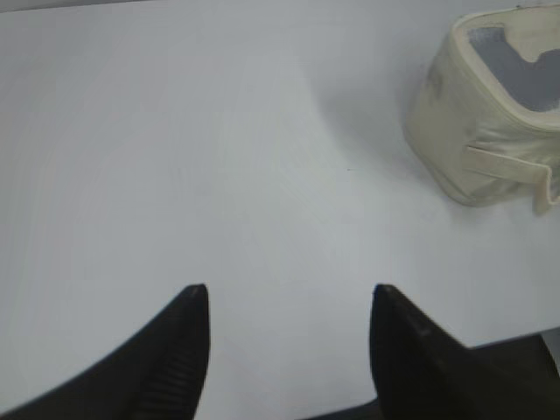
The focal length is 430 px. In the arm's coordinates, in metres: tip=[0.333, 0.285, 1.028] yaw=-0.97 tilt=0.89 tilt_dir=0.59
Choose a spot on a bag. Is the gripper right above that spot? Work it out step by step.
Bag: pixel (483, 122)
Spot straight below the gripper: (278, 403)
Offset right in the image ≈ 0.178 m
Offset up in the image ≈ 0.221 m
Image right, in the arm's axes = (cos(yaw), sin(yaw)) = (cos(-0.97), sin(-0.97)) = (0.565, -0.825)
Image up, in the arm's axes = (-sin(yaw), cos(yaw)) = (0.825, 0.565)
Move = offset right × image right + offset up × image up = 0.178 × (0.565, -0.825) + 0.221 × (0.825, 0.565) = (0.283, -0.022) m
Target = tip + move = (0.333, 0.285) + (0.283, -0.022) = (0.616, 0.263) m
Distance to move = √(0.283² + (-0.022)²) = 0.284 m
Lined up (within 0.02 m)? 0.284 ≥ 0.02, so no
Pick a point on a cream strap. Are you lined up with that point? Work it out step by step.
Cream strap: pixel (485, 162)
Spot straight below the gripper: (278, 403)
Offset right in the image ≈ 0.195 m
Offset up in the image ≈ 0.206 m
Image right, in the arm's axes = (cos(yaw), sin(yaw)) = (cos(-0.97), sin(-0.97)) = (0.565, -0.825)
Image up, in the arm's axes = (-sin(yaw), cos(yaw)) = (0.825, 0.565)
Move = offset right × image right + offset up × image up = 0.195 × (0.565, -0.825) + 0.206 × (0.825, 0.565) = (0.280, -0.044) m
Target = tip + move = (0.333, 0.285) + (0.280, -0.044) = (0.613, 0.241) m
Distance to move = √(0.280² + (-0.044)²) = 0.283 m
Lined up (within 0.02 m)? 0.283 ≥ 0.02, so no
